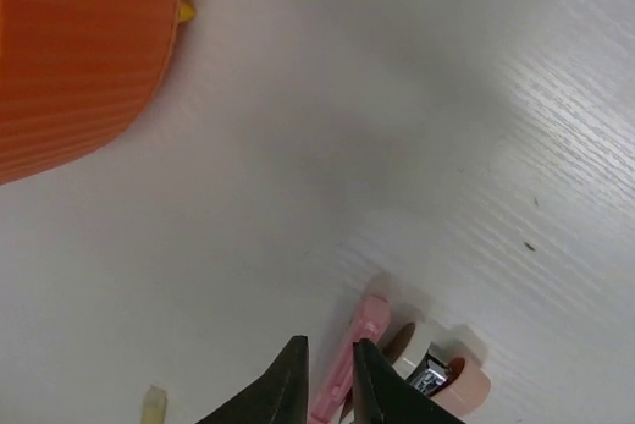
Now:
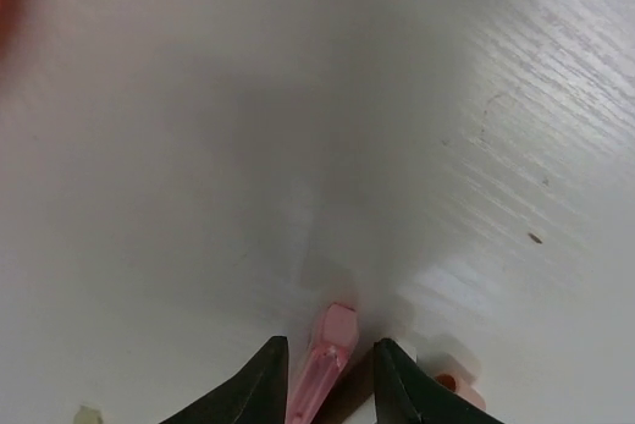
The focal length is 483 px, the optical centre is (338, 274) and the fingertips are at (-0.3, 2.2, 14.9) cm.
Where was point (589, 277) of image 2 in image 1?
[573, 281]
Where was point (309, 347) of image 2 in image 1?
[350, 327]
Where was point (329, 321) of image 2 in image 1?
[366, 309]
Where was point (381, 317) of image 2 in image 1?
[407, 306]
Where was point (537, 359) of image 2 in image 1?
[534, 349]
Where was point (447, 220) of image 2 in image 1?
[461, 229]
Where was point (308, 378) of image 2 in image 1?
[345, 354]
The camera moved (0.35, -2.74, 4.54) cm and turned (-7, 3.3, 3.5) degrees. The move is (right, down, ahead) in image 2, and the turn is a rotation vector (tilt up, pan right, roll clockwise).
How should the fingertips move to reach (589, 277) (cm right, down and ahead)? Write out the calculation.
In image 1: (573, 281)
Lens distortion: small
Without the rotation = (573, 281) rotated by (7, -3.3, -3.5) degrees = (539, 209)
Shift in y = 209 − 277 = -68 px
Pixels from centre = 209 − 274 = -65 px
Depth = (focal length × move down − pixels from centre × move ahead) / shift = (483 × (-2.74) − (-65) × 4.54) / (-68) = (-1323.42 − (-295.1)) / (-68) = -1028.32 / (-68) = 15.1 cm
Right of the camera = (x − centre x) × depth / focal length = (589 − 338) × 15.1 / 483 = 7.8 cm
Down from the camera = (y − centre y) × depth / focal length = (277 − 274) × 15.1 / 483 = 0.1 cm
From the fingertips = (right, down, depth) − fingertips = (7.8, 0.1, 15.1) − (-0.3, 2.2, 14.9) = (8.1, -2.1, 0.2) cm
Would the fingertips close on that exact spot? no
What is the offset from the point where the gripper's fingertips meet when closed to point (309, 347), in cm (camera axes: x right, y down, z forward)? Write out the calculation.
In image 1: (350, 327)
Lens distortion: small
Without the rotation = (350, 327) rotated by (7, -3.3, -3.5) degrees = (324, 268)
Shift in y = 268 − 347 = -79 px
Pixels from centre = 268 − 274 = -6 px
Depth = (focal length × move down − pixels from centre × move ahead) / shift = (483 × (-2.74) − (-6) × 4.54) / (-79) = (-1323.42 − (-27.24)) / (-79) = -1296.18 / (-79) = 16.4 cm
Right of the camera = (x − centre x) × depth / focal length = (309 − 338) × 16.4 / 483 = -1.0 cm
Down from the camera = (y − centre y) × depth / focal length = (347 − 274) × 16.4 / 483 = 2.5 cm
From the fingertips = (right, down, depth) − fingertips = (-1.0, 2.5, 16.4) − (-0.3, 2.2, 14.9) = (-0.7, 0.3, 1.5) cm
Would the fingertips close on that exact spot? maybe
